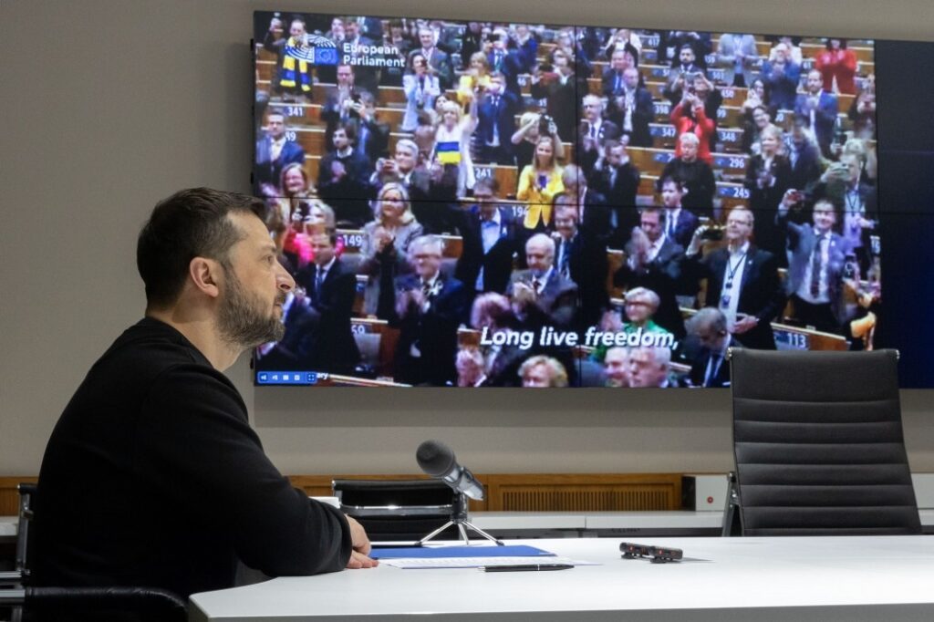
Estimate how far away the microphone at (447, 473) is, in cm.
225.2
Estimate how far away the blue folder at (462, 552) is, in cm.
220.7
